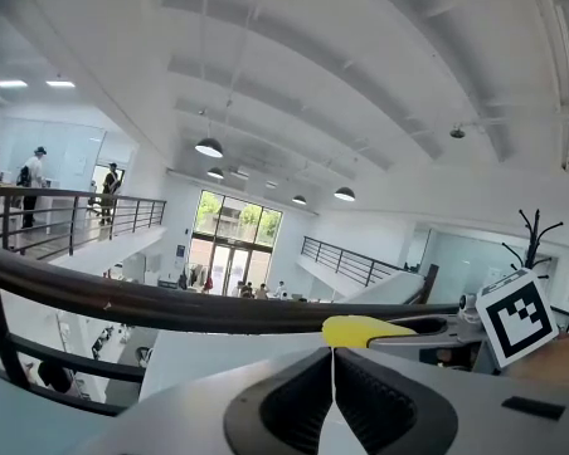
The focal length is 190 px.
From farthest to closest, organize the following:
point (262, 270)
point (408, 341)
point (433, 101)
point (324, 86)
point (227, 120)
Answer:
point (262, 270), point (227, 120), point (324, 86), point (433, 101), point (408, 341)

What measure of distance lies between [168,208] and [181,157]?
180.7 centimetres

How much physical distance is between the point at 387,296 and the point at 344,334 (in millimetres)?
3040

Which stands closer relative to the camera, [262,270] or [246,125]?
[246,125]

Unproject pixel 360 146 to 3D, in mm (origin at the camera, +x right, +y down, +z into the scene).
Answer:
(1783, -2066, 4341)

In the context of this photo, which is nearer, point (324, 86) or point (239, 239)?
point (324, 86)

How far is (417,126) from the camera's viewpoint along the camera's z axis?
2.92 m

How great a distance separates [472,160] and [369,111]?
242.7 centimetres

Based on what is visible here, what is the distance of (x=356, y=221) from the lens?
549.5 centimetres

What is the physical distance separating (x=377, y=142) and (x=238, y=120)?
3470 millimetres

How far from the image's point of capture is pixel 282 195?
705.2 centimetres

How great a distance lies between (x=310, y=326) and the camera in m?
0.46

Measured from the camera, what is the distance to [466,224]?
8.978ft

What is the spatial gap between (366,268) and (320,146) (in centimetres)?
360.1

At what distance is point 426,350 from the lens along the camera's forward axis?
0.13m

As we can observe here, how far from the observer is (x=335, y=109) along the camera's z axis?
3555 millimetres

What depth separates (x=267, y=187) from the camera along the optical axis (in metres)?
7.07

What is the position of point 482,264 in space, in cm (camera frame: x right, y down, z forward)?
(470.0, 74.7, 296.3)

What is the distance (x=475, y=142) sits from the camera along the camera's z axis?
227.2 centimetres

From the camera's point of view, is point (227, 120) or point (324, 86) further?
point (227, 120)

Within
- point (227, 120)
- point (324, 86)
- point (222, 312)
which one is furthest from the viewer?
point (227, 120)

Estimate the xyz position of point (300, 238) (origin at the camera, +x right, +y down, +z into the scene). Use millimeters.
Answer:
(565, 385, 6987)

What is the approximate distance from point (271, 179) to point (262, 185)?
0.47 m
